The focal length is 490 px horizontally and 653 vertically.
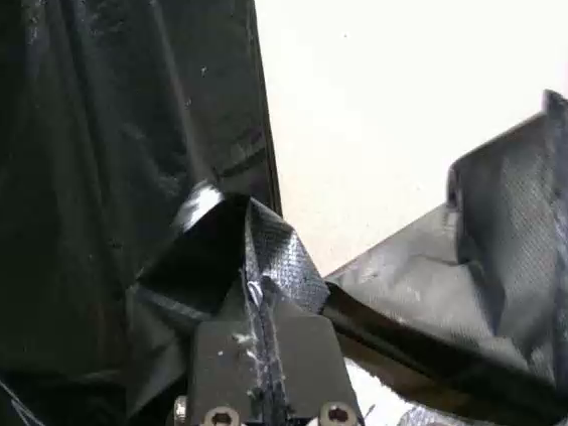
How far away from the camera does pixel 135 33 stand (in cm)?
34.7

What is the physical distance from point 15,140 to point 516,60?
0.46 m

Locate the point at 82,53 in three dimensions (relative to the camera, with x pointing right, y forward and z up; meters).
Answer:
(-0.138, 0.327, 0.082)

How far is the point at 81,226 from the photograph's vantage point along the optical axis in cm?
33.5

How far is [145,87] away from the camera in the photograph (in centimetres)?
35.5

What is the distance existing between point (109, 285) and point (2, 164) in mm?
96

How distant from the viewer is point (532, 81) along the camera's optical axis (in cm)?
53.2

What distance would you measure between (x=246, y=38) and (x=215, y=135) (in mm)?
62

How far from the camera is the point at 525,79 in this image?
1.725 ft

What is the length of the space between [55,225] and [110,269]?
46 millimetres

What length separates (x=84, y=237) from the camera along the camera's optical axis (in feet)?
1.10

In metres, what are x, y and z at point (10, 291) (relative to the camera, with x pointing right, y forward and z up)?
(-0.191, 0.319, -0.040)

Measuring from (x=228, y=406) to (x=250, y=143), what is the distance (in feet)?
1.04

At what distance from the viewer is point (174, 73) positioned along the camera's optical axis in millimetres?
366

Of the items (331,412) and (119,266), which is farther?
(119,266)

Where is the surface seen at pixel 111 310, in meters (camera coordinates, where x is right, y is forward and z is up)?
(-0.128, 0.350, -0.054)

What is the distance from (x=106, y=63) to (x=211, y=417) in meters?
0.28

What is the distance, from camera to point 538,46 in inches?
20.58

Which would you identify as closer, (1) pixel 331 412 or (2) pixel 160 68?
(1) pixel 331 412

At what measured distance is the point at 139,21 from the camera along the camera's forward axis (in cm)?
34.8
